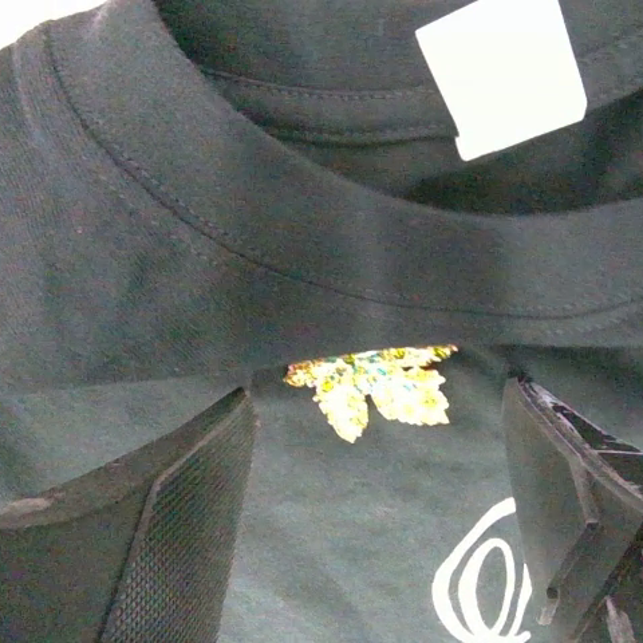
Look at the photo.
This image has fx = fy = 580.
Q1. How far does the arm still need to advance before the fingertips are even with the garment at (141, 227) in cm? Digits only.
A1. 2.3

Q2. On which side, left or right, of the fingers is the white neck label?
A2. right

Q3. is the garment on the gripper's right side
Answer yes or no.
A3. no

Q4. Find: distance between gripper tips and the gold brooch. Answer in cm. Digits only.
A4. 0.8

Q5. Along the gripper's forward direction, how far do the fingertips have left to the white neck label in cm? Digits only.
A5. 4.2

